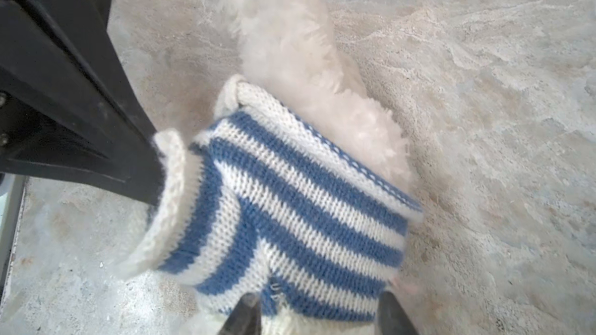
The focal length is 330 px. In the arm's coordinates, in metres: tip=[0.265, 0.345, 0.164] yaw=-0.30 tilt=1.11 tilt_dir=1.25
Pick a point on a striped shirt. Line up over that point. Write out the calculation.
Striped shirt: pixel (295, 226)
Going straight down, the gripper lands at: (303, 326)
Offset right in the image ≈ -0.003 m
Offset up in the image ≈ 0.026 m
Image right, in the arm's axes = (cos(yaw), sin(yaw)) = (cos(-0.30), sin(-0.30)) = (0.955, -0.296)
Image up, in the arm's axes = (-sin(yaw), cos(yaw)) = (0.296, 0.955)
Move = offset right * image right + offset up * image up = -0.003 * (0.955, -0.296) + 0.026 * (0.296, 0.955) = (0.005, 0.026) m
New position = tip + move = (0.265, 0.345) + (0.005, 0.026) = (0.270, 0.371) m
Length of the move = sqrt(0.005^2 + 0.026^2) = 0.026 m
Lined up before the move (within 0.02 m)? 0.026 >= 0.02, so no
